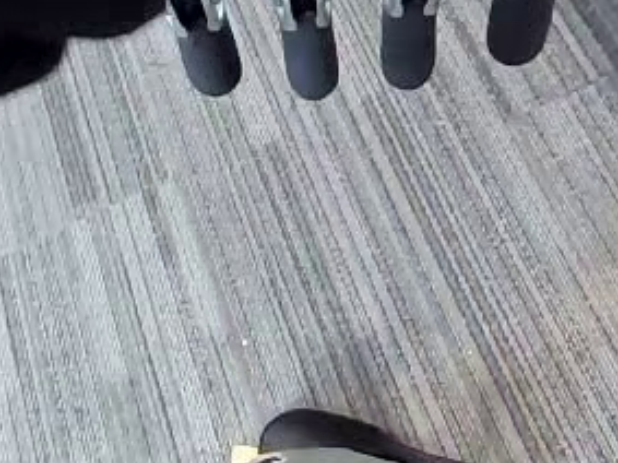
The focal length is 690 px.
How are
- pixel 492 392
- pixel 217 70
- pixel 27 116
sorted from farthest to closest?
pixel 27 116, pixel 492 392, pixel 217 70

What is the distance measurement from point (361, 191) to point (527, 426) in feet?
0.75

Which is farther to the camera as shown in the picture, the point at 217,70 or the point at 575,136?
the point at 575,136

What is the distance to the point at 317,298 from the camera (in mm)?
601

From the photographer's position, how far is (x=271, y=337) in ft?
1.98

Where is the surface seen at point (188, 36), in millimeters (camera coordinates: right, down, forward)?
(-29, -48, 163)

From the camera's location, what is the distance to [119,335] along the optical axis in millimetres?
630

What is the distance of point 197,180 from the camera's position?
2.124 feet

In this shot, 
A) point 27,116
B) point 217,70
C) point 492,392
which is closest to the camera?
point 217,70

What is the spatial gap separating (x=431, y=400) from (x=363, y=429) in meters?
0.06

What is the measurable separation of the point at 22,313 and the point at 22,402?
7.9cm

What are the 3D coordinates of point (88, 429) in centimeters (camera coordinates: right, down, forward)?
(-19.4, 17.2, 62.2)

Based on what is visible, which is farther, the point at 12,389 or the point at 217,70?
the point at 12,389

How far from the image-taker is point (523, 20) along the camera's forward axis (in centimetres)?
15.8

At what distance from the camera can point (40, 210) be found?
67.1 centimetres

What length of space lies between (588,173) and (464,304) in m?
0.15

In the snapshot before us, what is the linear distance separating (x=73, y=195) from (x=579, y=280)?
0.47 meters

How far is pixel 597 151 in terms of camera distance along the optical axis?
1.886 ft

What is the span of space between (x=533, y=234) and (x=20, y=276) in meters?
0.47

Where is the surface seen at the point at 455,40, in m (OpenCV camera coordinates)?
(0.133, -0.174, 0.617)

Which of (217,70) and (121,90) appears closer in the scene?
(217,70)

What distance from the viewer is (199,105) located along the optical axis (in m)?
0.66

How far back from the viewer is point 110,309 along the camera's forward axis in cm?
63.7
